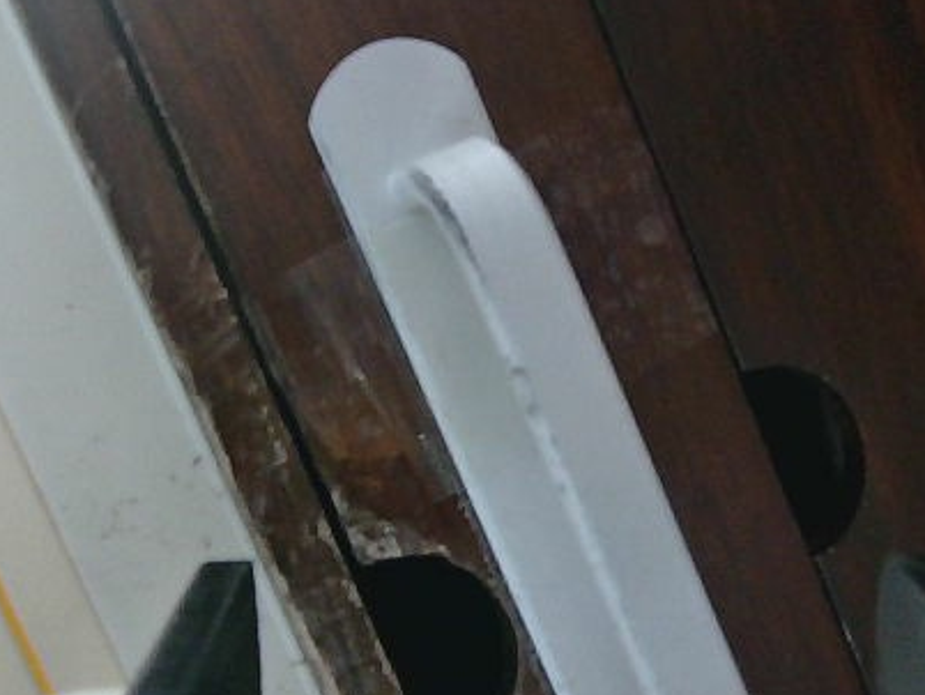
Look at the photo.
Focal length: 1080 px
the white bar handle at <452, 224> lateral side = Left
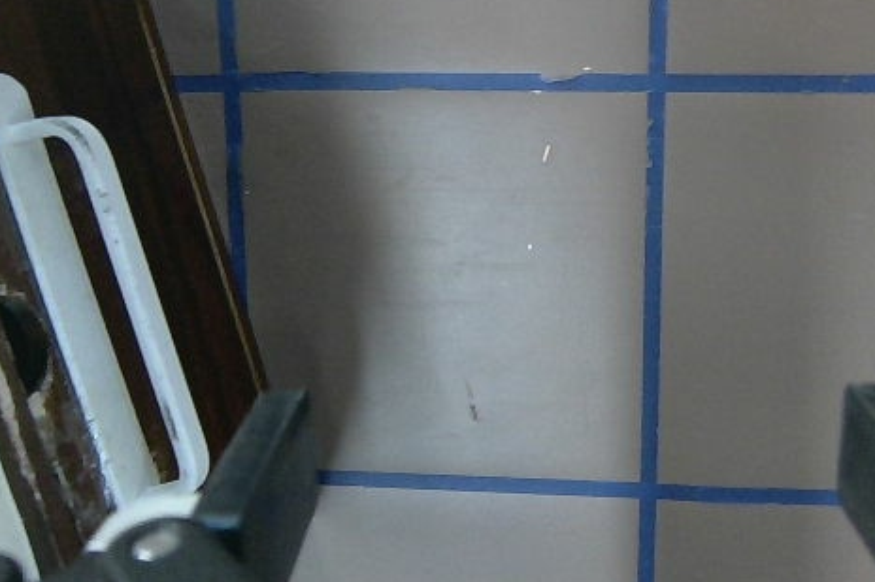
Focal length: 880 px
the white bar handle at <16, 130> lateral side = Left
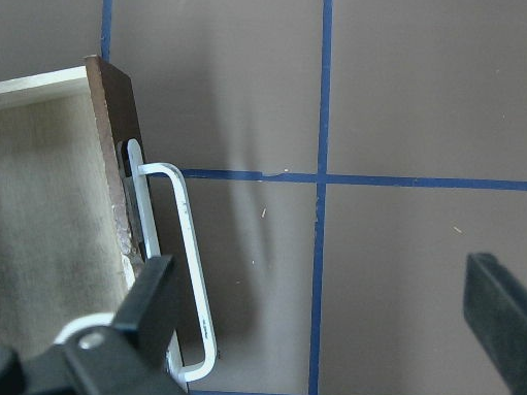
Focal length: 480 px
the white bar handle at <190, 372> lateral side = Left
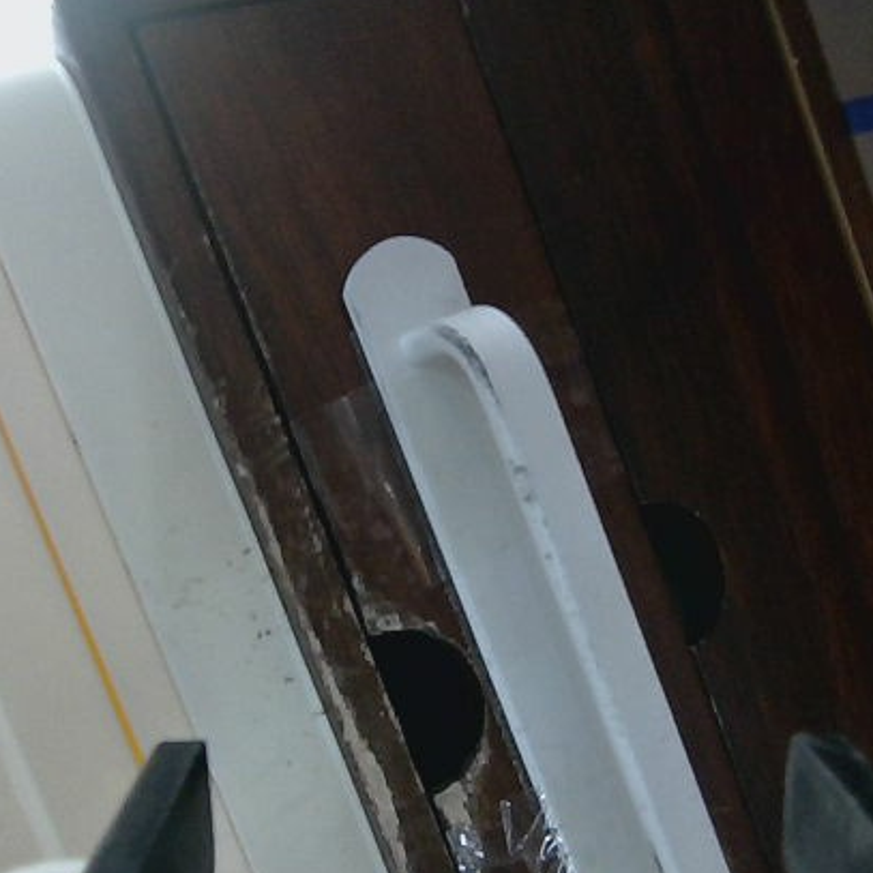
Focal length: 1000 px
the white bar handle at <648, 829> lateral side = Right
